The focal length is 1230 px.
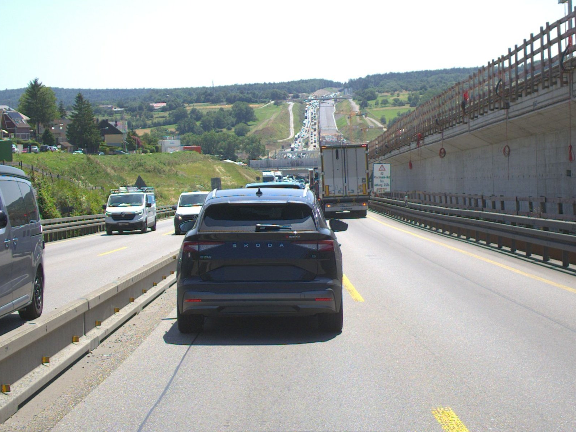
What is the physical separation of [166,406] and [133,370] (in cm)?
209

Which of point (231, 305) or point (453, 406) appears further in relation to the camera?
point (231, 305)

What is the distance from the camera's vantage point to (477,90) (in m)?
53.9

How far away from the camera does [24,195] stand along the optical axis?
15048mm

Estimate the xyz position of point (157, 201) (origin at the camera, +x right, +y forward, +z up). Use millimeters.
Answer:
(-6227, 58784, 708)

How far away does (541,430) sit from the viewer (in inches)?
318

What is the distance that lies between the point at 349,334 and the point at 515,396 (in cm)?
389

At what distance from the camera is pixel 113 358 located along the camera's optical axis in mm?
11729

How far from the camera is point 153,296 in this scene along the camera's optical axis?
57.1ft

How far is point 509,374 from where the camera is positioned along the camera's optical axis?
1056 cm

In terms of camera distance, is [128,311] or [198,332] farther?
[128,311]

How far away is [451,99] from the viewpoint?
2495 inches

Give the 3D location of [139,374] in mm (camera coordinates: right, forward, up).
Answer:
(-1266, 10555, -1349)

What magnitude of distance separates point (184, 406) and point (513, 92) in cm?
3598

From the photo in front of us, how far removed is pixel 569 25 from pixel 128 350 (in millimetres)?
24719

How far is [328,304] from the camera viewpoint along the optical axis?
12.5 metres

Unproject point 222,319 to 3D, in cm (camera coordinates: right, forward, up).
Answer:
(-67, 1272, -105)

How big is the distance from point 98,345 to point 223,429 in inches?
164

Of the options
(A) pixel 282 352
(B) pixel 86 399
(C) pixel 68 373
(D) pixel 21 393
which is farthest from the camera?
(A) pixel 282 352

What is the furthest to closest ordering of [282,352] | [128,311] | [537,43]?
1. [537,43]
2. [128,311]
3. [282,352]

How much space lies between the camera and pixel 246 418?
8454mm

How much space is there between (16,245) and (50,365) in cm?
403

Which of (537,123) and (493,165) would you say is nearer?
(537,123)
